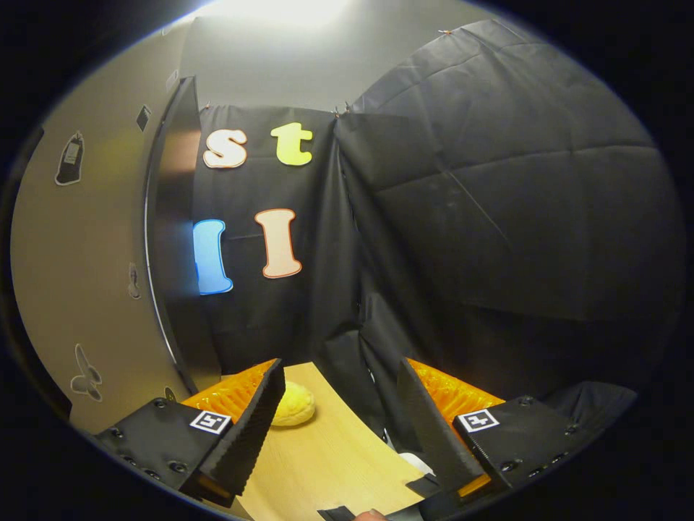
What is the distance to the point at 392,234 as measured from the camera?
0.848 m

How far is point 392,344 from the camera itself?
0.818 metres

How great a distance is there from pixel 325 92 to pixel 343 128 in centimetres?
25.1

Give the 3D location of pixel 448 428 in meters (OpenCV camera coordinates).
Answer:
(0.041, 0.075, 0.061)

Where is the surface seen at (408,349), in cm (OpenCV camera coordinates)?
(24.3, 39.6, 82.3)

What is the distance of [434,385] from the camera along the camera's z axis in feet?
0.326

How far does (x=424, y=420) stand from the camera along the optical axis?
0.079 metres

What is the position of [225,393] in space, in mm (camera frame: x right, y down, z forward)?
(-62, 77, 87)

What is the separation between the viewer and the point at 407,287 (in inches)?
32.68

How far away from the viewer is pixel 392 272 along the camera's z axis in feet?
2.762

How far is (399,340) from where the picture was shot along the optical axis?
2.727ft

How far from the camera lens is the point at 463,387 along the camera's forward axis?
0.092 metres

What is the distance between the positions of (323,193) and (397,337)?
27.75 inches

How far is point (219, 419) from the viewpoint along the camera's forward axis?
5.9cm
